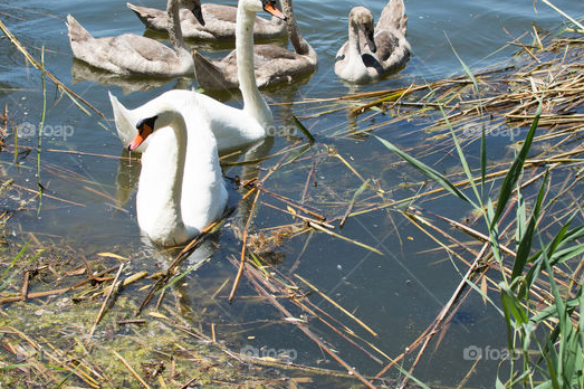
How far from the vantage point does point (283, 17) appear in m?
7.72

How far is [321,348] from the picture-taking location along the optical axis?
14.8ft

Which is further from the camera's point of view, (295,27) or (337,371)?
(295,27)

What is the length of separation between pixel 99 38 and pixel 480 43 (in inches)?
139

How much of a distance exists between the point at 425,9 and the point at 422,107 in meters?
2.67

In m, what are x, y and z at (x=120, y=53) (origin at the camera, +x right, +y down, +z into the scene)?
(-1.50, -1.23, 8.02)

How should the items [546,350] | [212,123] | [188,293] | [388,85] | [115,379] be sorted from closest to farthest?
[546,350] < [115,379] < [188,293] < [212,123] < [388,85]

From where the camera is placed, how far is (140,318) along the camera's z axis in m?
4.68

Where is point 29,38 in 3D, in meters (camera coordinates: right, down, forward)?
(-2.45, -1.46, 8.58)

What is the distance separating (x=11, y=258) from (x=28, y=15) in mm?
4593

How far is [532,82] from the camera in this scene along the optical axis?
6.92 meters

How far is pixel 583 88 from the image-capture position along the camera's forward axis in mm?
6774

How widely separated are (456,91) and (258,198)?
218 cm

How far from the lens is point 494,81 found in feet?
24.3

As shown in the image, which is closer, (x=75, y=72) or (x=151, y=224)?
(x=151, y=224)

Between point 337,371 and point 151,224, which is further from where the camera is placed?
point 151,224

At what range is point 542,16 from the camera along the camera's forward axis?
9133mm

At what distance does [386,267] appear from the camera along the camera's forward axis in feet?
17.0

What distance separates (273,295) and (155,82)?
383 cm

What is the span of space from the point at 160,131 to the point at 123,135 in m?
0.72

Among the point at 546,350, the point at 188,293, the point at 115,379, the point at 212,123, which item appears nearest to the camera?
the point at 546,350

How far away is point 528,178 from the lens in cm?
583

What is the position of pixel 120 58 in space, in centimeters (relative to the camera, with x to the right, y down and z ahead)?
(-149, -118, 800)
